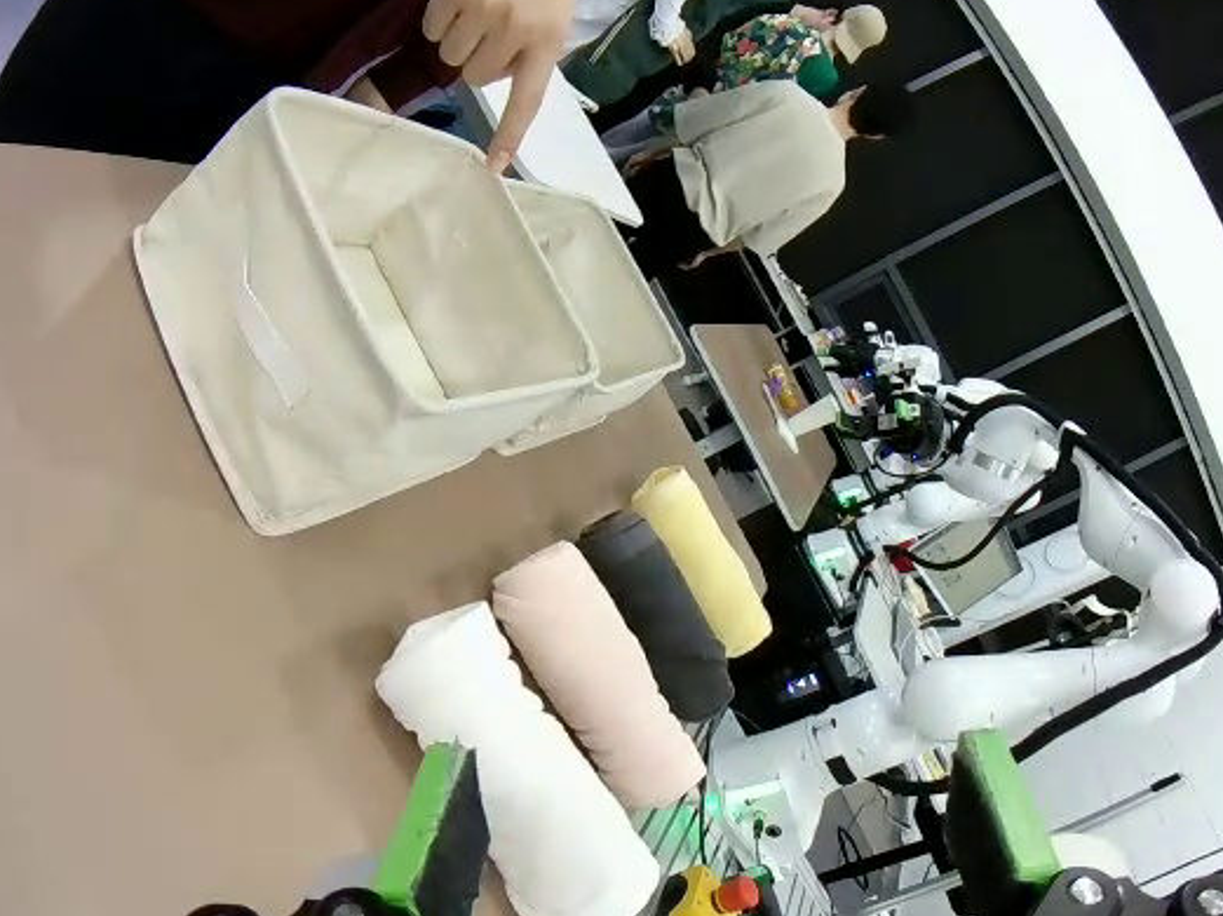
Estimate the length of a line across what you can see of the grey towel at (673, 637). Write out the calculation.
Real size ~ 20.1 cm
Edge pixels: (606, 518), (716, 712)
Size in the image = sqrt((716 - 606)**2 + (712 - 518)**2) = 223 px
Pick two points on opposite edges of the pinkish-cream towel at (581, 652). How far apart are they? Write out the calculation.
Real size ~ 20.6 cm
Edge pixels: (525, 562), (674, 799)
Size in the image = sqrt((674 - 525)**2 + (799 - 562)**2) = 280 px
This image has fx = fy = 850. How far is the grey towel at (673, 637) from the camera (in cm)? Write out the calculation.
Depth = focal length * real size / size in the image = 850 * 20.1 / 223 = 76.6 cm
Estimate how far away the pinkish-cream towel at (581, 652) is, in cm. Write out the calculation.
Depth = focal length * real size / size in the image = 850 * 20.6 / 280 = 62.5 cm
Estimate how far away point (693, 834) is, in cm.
101.2
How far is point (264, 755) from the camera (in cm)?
37.3
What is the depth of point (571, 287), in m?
0.935
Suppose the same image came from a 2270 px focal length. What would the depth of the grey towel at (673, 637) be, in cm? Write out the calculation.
Depth = focal length * real size / size in the image = 2270 * 20.1 / 223 = 204.6 cm
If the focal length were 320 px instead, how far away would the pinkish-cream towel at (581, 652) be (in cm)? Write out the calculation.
Depth = focal length * real size / size in the image = 320 * 20.6 / 280 = 23.5 cm
